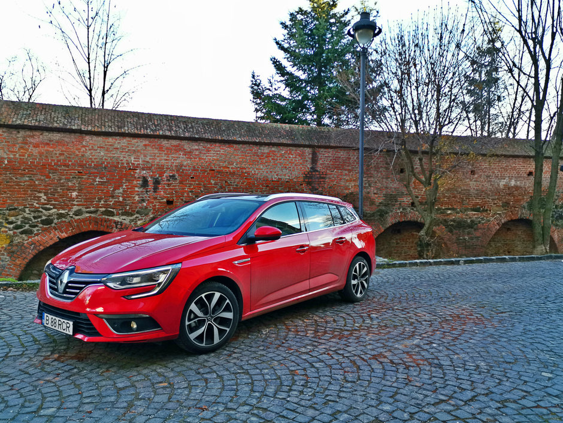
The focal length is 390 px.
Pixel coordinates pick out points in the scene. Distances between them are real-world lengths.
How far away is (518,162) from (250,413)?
1572 cm

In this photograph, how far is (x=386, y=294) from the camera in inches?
257

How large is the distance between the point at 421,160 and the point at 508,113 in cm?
822

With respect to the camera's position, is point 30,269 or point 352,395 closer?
point 352,395

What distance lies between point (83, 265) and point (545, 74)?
1613 centimetres

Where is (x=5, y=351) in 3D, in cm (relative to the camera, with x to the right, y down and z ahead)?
(-266, 135, 377)

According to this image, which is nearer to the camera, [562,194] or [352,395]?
[352,395]

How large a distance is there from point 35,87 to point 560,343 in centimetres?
3059

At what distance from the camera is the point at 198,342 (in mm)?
3695

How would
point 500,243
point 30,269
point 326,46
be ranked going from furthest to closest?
point 326,46, point 500,243, point 30,269

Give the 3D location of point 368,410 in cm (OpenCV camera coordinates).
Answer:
(61, 141, 278)

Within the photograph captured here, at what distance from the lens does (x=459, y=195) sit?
14227mm

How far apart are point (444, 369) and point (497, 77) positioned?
1343cm

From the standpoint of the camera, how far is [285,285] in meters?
4.63

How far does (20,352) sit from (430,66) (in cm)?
1205

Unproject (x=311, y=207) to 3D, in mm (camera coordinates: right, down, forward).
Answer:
(411, -58, 5418)

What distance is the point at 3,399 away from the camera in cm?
286

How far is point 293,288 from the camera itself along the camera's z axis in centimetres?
477

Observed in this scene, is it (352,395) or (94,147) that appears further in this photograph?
(94,147)

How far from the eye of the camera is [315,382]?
10.5ft

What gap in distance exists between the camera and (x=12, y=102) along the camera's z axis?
960 cm

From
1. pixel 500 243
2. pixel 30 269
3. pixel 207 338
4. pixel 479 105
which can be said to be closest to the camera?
pixel 207 338

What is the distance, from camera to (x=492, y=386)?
319 cm
